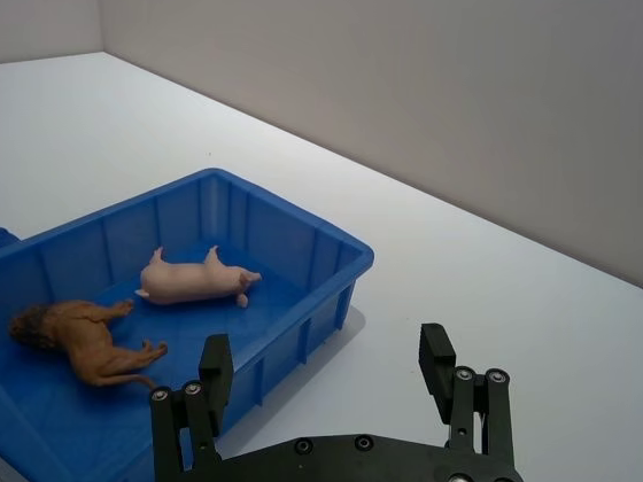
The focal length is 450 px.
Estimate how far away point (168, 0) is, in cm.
73.7
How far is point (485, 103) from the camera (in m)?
0.511
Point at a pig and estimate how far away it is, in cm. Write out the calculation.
Location: (194, 279)
Edges: (141, 274), (261, 277)
Span in pixels = √((261 − 141)² + (277 − 274)²) = 120 px
Real span ≈ 9.6 cm
Depth = focal length × real span / span in pixels = 450 × 9.6 / 120 = 36.0 cm
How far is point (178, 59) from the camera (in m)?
0.779
